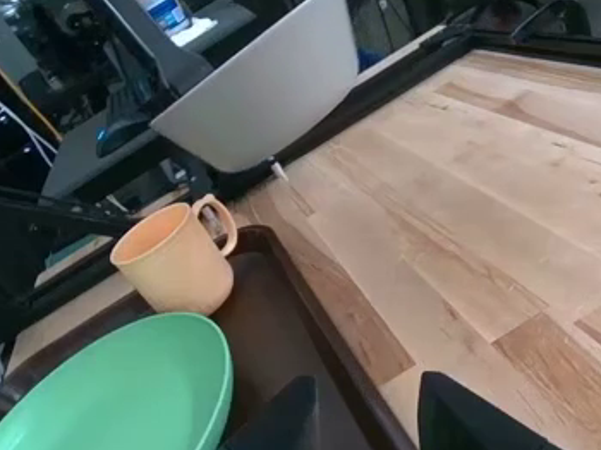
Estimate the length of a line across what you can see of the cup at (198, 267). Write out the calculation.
Physical size ≈ 11.1 cm
Endpoints: (152, 215), (224, 297)
Size in the image = √((224 - 152)² + (297 - 215)²) = 109 px
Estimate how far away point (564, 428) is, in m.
0.282
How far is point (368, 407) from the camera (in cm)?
33.2
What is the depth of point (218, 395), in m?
0.386
